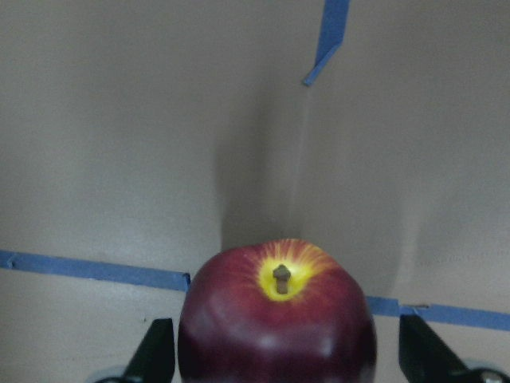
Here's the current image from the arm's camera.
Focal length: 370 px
Input: Are my fingertips within 1 inch of the apple near <273, 313>?
(A) Yes
(B) No
Output: B
